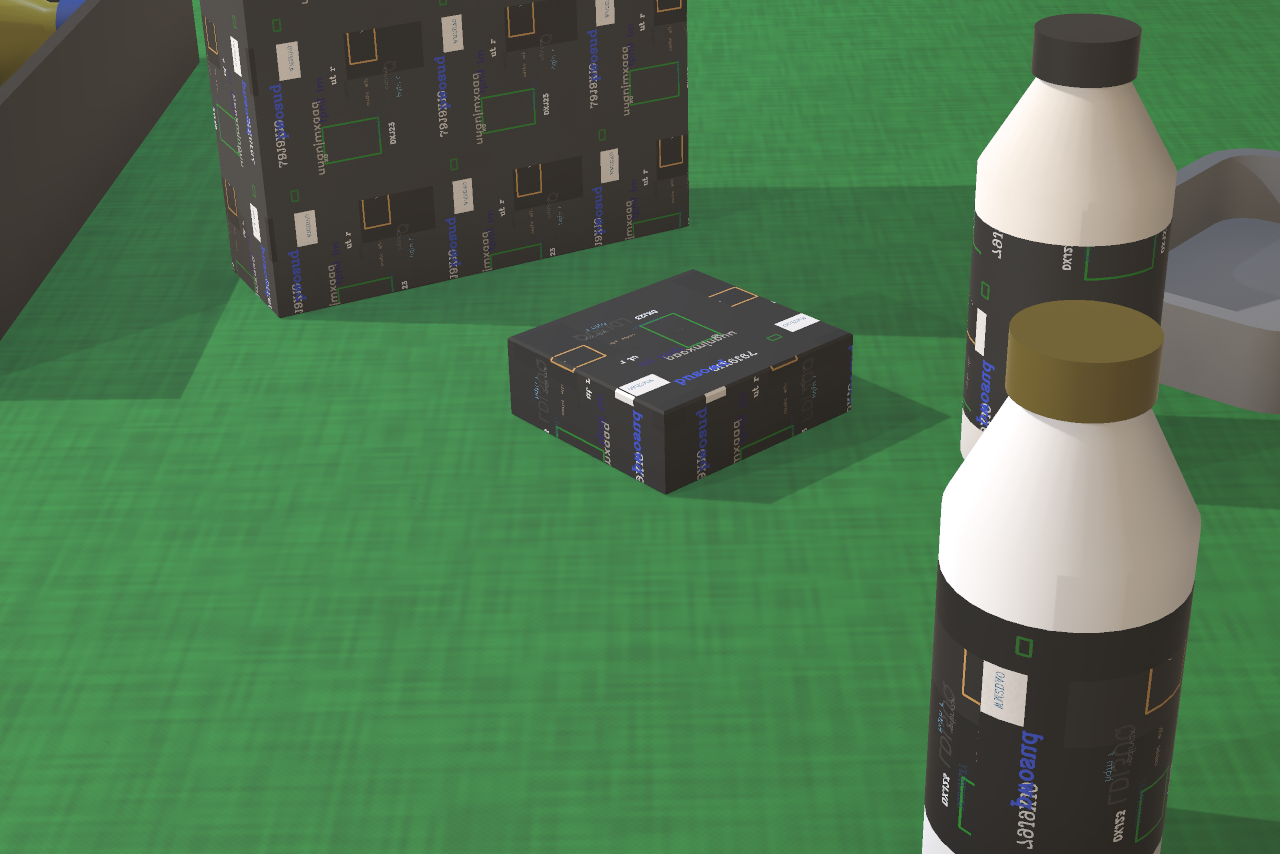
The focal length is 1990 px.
- For this image, determine the depth of the bottle at (1062,601). Use inches.
- 15.4 inches
- which of the surface at (1190,661) and the surface at (298,283) does the camera see from farther away
- the surface at (298,283)
- Find the depth of the surface at (647,570). Use inches.
- 22.4 inches
- How far from the camera would you say the box at (680,378) is? Use inches.
- 24.2 inches
- How big is the depth gap between the surface at (73,91) and the surface at (873,430)? Use inches.
- 6.6 inches
